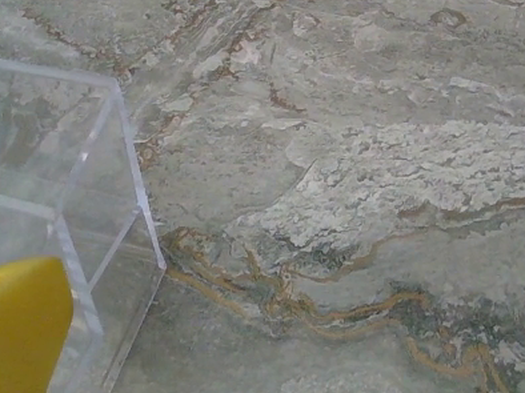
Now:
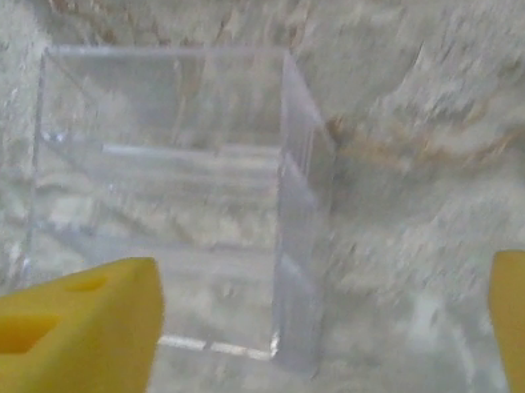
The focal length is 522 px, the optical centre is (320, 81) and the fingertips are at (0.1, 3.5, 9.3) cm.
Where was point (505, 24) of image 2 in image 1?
[416, 161]
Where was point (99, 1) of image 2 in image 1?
out of view
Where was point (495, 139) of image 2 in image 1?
[376, 299]
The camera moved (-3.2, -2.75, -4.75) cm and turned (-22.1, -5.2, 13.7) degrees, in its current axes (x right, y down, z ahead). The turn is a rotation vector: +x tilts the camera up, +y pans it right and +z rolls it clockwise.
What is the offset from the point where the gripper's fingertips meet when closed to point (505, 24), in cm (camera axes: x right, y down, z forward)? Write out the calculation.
In image 1: (416, 161)
Lens distortion: small
Without the rotation = (416, 161) rotated by (22.1, 5.2, -13.7) degrees = (461, -75)
Disparity in y = -75 - 24 = -99 px
Pixels from centre = -75 - 81 = -156 px
Depth = (focal length × move down - pixels from centre × move ahead) / disparity = (522 × (-2.75) - (-156) × (-4.75)) / (-99) = (-1435.5 - 741) / (-99) = -2176.5 / (-99) = 22.0 cm
Right of the camera = (x - centre x) × depth / focal length = (505 - 320) × 22.0 / 522 = 7.8 cm
Down from the camera = (y - centre y) × depth / focal length = (24 - 81) × 22.0 / 522 = -2.4 cm
From the fingertips = (right, down, depth) - fingertips = (7.8, -2.4, 22.0) - (0.1, 3.5, 9.3) = (7.7, -5.9, 12.7) cm
Between the fingers? no
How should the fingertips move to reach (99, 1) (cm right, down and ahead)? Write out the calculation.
In image 1: out of view, so can't triangulate
Depth by eye ≈ 28.1 cm
Right of the camera = (x - centre x) × depth / focal length = (99 - 320) × 28.1 / 522 = -11.9 cm
Down from the camera = (y - centre y) × depth / focal length = (1 - 81) × 28.1 / 522 = -4.3 cm
From the fingertips = (right, down, depth) - fingertips = (-11.9, -4.3, 28.1) - (0.1, 3.5, 9.3) = (-12.0, -7.8, 18.8) cm
Between the fingers? no
